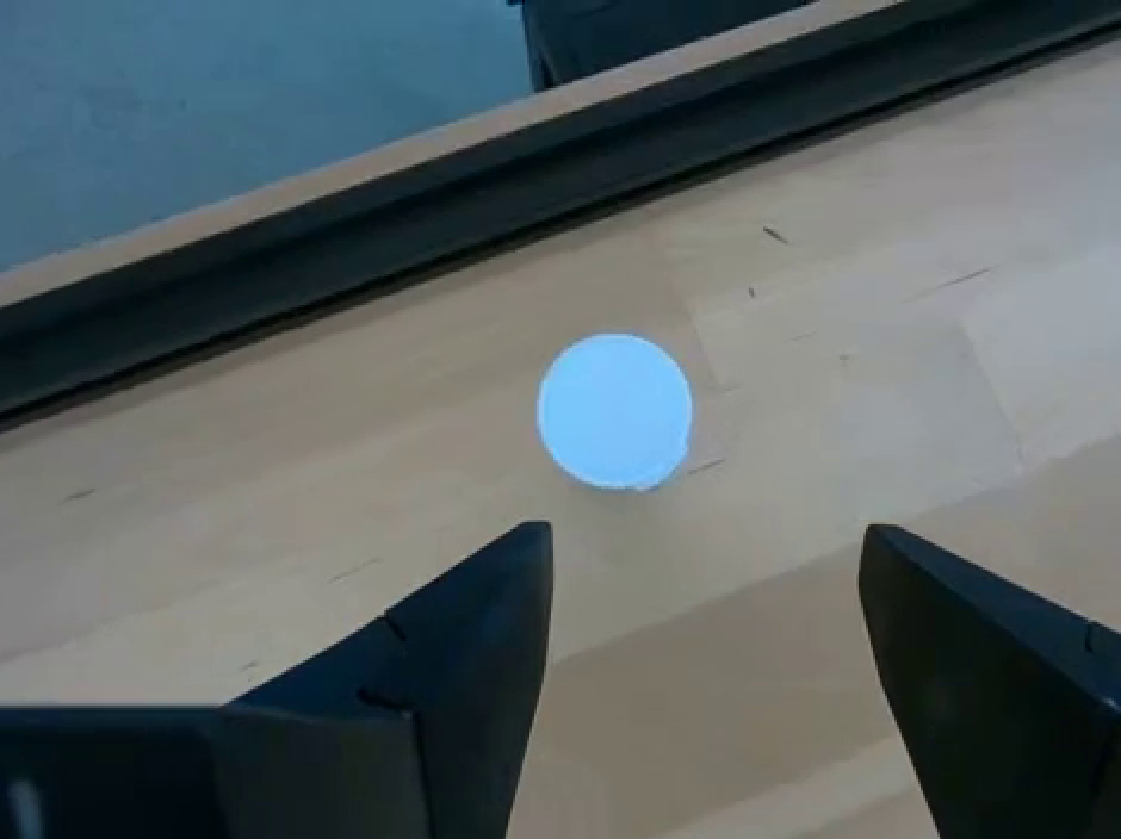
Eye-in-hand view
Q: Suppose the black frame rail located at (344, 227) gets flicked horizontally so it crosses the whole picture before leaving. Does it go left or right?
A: right
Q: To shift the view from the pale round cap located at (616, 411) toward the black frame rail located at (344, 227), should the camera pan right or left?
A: left
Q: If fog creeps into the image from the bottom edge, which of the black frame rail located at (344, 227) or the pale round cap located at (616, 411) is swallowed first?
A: the pale round cap
